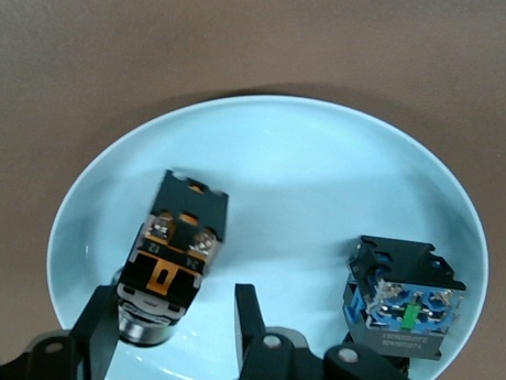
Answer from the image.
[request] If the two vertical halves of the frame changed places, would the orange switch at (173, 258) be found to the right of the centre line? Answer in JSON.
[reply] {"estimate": "yes"}
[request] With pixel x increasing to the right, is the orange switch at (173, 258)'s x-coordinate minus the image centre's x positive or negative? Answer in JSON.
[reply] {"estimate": "negative"}
